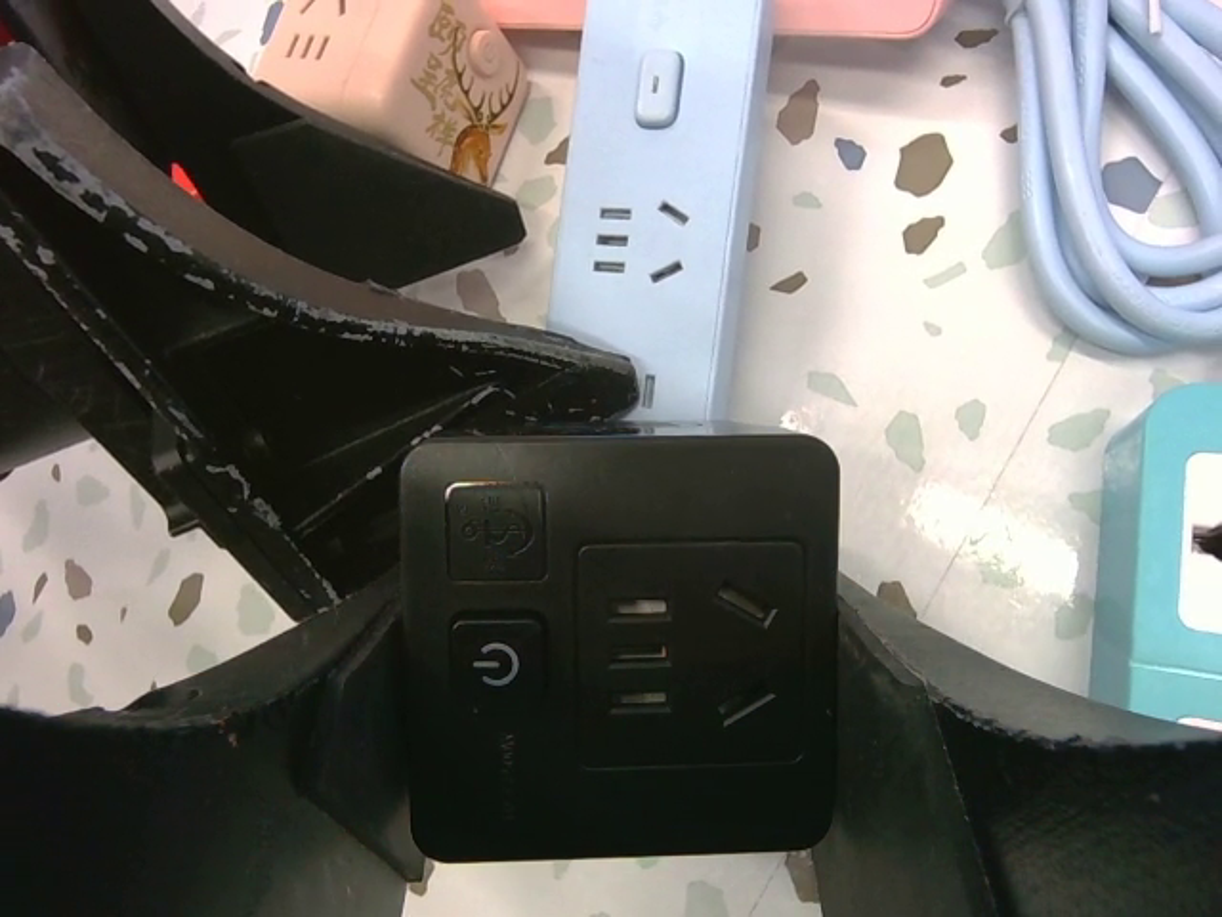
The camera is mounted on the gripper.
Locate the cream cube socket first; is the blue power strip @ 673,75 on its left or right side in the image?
right
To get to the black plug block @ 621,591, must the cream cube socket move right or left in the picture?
right
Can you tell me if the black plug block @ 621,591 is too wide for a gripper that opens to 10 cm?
no
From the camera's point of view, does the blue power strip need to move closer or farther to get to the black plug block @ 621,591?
closer
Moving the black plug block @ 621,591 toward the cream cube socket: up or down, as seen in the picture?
up
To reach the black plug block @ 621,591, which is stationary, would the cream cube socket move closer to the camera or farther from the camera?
closer
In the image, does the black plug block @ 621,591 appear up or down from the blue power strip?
down
